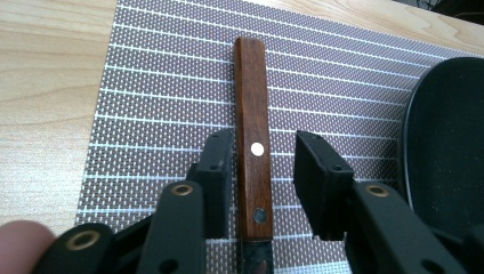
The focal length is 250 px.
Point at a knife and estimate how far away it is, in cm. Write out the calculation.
Pixel: (249, 48)
Endpoints: (238, 156), (270, 154)
Size in the image = sqrt((270 - 238)^2 + (156 - 154)^2) = 32 px
True size: about 1.4 cm
Depth = focal length * true size / size in the image = 250 * 1.4 / 32 = 10.9 cm
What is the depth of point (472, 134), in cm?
15.9
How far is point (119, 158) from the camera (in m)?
0.101
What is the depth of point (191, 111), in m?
0.118
